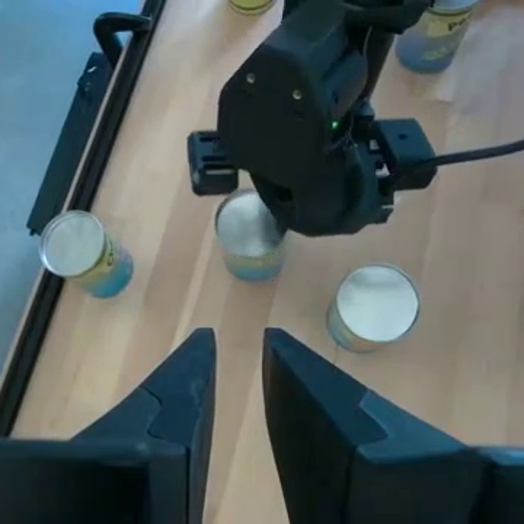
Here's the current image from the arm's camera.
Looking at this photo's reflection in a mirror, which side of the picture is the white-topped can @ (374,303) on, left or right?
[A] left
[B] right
A

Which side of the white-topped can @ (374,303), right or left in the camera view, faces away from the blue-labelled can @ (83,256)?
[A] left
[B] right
B

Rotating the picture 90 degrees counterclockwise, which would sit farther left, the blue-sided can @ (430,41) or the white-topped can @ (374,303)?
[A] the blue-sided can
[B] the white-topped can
A

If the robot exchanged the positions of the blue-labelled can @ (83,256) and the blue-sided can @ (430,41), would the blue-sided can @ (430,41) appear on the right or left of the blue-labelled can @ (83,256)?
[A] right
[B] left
B

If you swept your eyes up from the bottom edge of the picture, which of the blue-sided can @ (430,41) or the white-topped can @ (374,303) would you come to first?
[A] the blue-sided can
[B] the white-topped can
B

